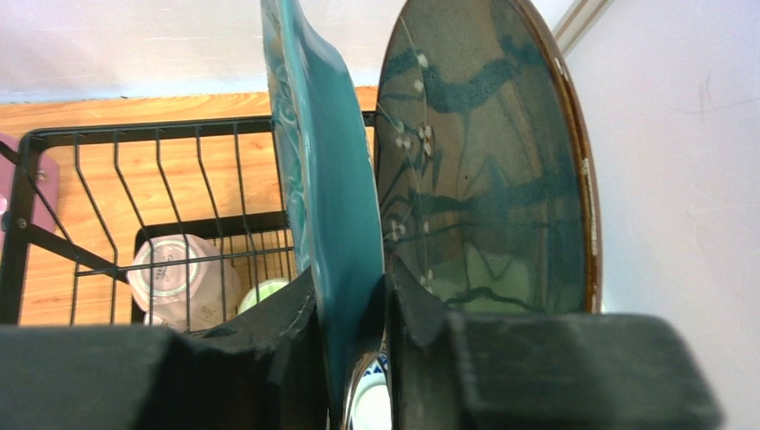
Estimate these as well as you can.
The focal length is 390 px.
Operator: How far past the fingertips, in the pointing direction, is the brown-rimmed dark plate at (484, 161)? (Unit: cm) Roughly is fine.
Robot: 2cm
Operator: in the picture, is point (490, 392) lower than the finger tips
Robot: yes
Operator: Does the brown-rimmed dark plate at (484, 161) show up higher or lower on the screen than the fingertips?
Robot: higher
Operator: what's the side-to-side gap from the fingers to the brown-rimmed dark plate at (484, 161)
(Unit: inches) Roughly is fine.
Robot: 2in to the right
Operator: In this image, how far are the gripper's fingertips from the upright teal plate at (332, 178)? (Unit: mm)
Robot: 48mm
